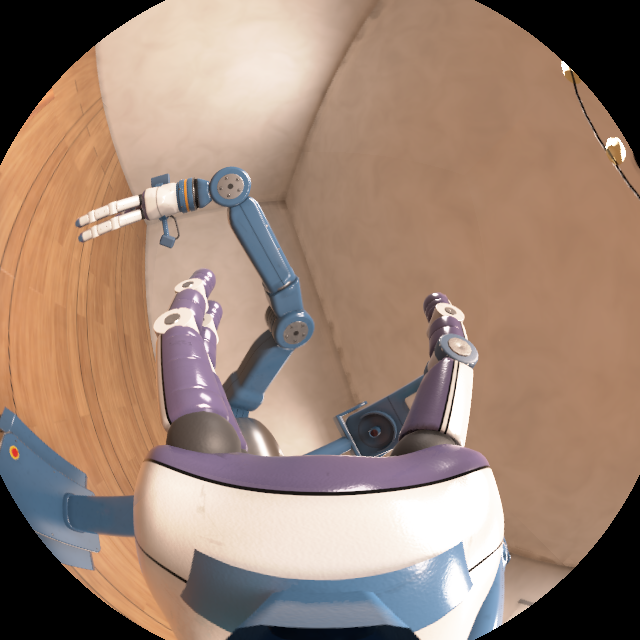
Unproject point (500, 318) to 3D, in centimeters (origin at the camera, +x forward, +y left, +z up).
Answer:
(102.1, -114.6, 1.0)

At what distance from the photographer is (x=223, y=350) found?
2.752m

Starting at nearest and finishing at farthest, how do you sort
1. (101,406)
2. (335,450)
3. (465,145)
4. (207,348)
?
1. (207,348)
2. (335,450)
3. (465,145)
4. (101,406)

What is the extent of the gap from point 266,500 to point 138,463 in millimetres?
2238

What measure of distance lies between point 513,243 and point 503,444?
4.751 feet

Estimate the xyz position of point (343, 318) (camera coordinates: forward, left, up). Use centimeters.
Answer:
(290.1, -32.0, 2.0)

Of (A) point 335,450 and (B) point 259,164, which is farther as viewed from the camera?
(B) point 259,164

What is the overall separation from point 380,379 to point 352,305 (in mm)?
968

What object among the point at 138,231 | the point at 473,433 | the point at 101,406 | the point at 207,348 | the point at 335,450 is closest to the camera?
the point at 207,348

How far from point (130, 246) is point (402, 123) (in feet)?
11.268

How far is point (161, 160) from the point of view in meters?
1.729

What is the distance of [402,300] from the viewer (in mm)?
1831

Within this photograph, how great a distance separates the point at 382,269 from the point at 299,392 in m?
2.044

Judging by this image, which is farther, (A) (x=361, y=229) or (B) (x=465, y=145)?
(A) (x=361, y=229)

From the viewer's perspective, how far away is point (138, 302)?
85.26 inches

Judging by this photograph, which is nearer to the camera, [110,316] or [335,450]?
[335,450]

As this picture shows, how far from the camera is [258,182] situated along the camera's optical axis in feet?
9.861

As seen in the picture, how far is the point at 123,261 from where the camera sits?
1.784 meters

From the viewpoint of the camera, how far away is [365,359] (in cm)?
264.3

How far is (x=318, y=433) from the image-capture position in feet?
9.514

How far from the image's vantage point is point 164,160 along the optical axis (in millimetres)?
1758

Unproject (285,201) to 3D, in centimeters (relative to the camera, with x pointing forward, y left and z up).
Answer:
(371.4, 67.5, 231.7)

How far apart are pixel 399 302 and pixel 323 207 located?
5.458 feet
